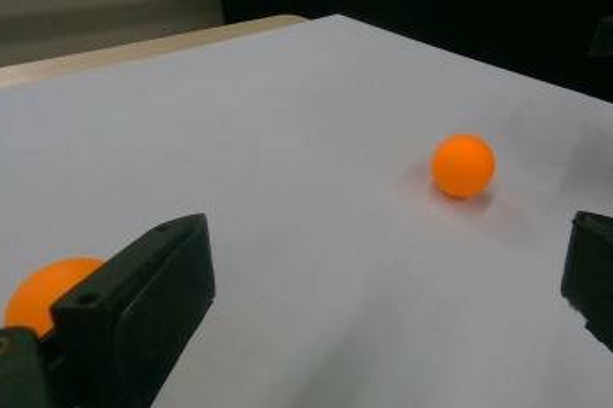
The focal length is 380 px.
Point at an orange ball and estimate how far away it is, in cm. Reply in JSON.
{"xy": [463, 159], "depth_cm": 23.0}
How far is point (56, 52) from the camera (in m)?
1.215
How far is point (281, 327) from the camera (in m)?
0.169
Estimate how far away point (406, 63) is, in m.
0.436
